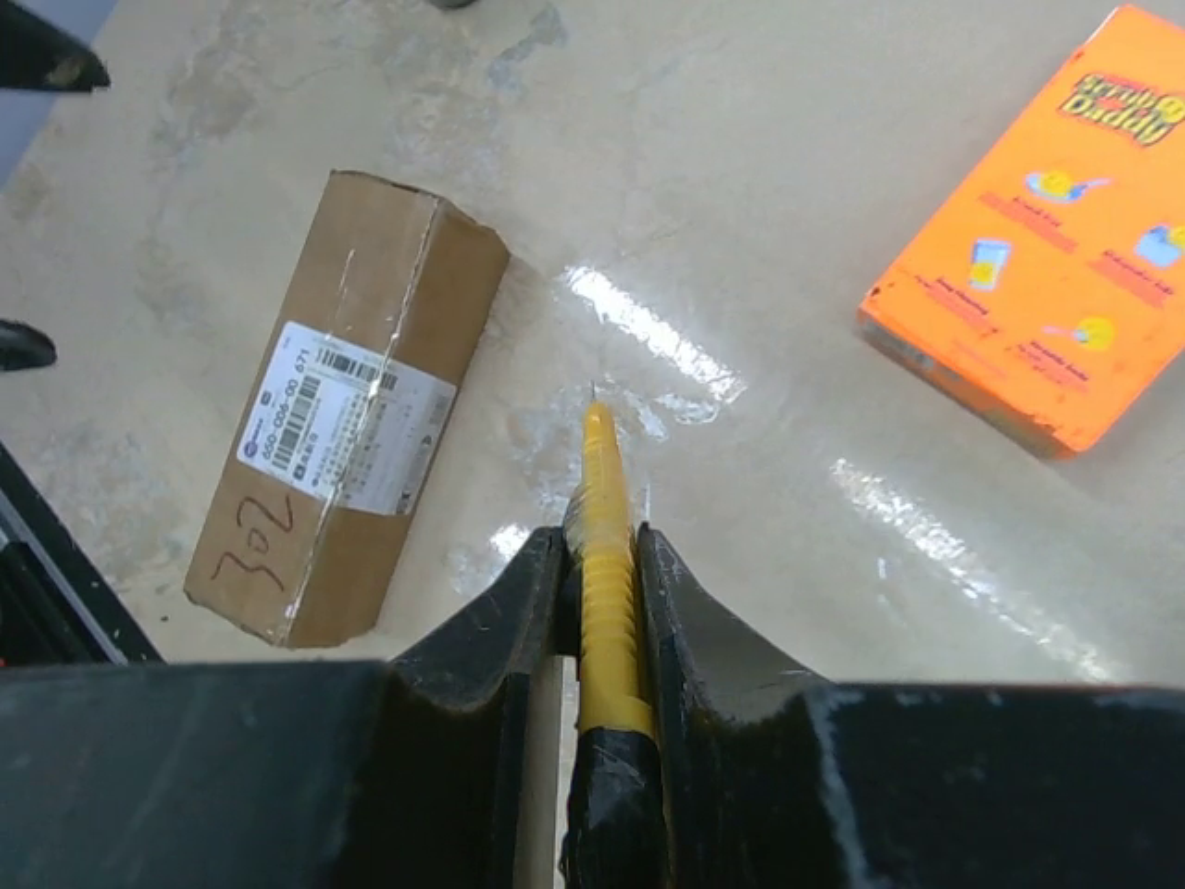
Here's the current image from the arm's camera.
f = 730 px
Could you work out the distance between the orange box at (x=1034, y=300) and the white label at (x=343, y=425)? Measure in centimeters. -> 30.6
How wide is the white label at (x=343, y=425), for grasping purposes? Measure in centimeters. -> 9.2
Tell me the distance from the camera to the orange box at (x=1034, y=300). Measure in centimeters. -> 28.3
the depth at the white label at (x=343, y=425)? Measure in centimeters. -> 35.0
